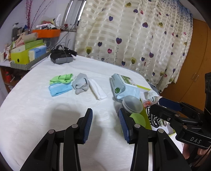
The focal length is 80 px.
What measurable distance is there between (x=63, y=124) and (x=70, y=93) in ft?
0.40

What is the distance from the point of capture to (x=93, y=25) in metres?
0.52

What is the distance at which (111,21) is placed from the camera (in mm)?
529

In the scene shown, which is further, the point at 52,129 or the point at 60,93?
the point at 60,93

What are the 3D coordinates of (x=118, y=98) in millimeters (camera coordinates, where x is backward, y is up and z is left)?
(-278, -31, -46)

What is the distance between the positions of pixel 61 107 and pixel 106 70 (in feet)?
1.17

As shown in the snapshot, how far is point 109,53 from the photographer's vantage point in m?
0.73

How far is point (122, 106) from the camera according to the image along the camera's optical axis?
23.5 cm

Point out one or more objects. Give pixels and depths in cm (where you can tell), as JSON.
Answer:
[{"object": "green cloth", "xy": [61, 78], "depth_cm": 24.6}, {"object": "clear round tub", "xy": [132, 105]}, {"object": "white folded cloth", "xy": [97, 90], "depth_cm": 28.7}, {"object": "light blue cloth", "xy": [60, 89], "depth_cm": 23.8}, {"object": "black headset", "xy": [61, 57], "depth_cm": 38.0}]

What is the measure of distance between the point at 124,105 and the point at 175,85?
3.539 feet

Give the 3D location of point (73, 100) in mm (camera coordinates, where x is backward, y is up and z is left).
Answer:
(-249, -35, 102)

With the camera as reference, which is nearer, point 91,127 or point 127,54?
point 91,127

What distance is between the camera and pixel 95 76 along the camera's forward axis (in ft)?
1.32

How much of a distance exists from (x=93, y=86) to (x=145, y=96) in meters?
0.28

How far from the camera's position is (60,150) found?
0.12 meters

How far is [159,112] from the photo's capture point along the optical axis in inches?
4.08

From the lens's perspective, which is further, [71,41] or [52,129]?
[71,41]

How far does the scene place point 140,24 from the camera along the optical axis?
1.768ft
